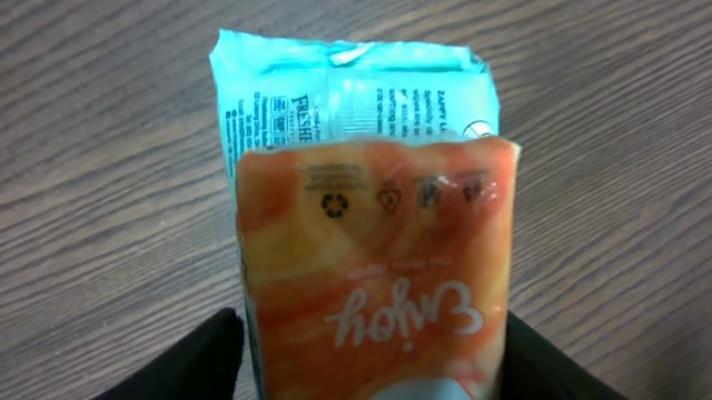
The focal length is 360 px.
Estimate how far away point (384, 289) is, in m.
0.067
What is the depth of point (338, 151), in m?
0.064
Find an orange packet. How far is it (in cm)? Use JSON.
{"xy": [378, 245], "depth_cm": 6.5}
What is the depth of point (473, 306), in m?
0.068
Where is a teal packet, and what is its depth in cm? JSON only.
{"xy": [346, 90], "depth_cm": 8.9}
